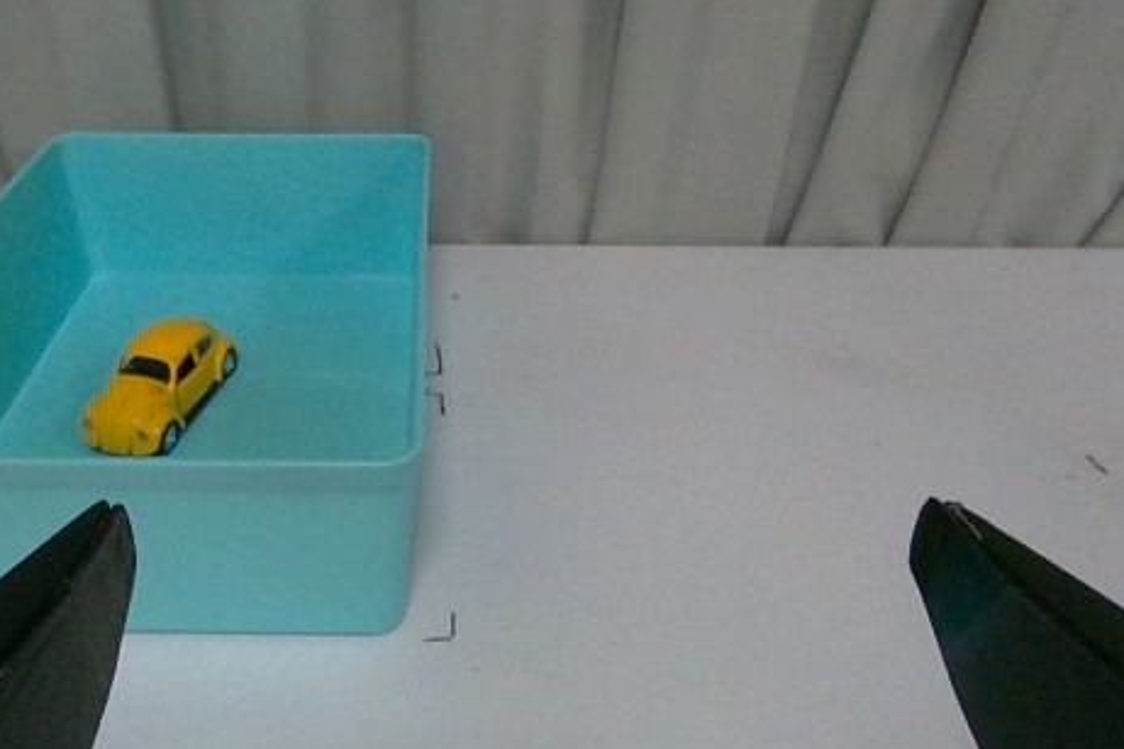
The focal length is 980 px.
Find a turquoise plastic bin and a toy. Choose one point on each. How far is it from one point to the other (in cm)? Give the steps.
Turquoise plastic bin: at (40, 313), depth ~ 57.0 cm
Toy: at (174, 362), depth ~ 48.8 cm
Offset in the image plane ~ 10.3 cm
Depth offset = 57.0 - 48.8 = 8.2 cm
Straight-line distance = sqrt(offset in the image plane**2 + depth offset**2) = sqrt(10.3**2 + 8.2**2) = 13.2 cm
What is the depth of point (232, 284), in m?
0.637
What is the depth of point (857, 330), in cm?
63.6
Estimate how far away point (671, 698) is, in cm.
37.9
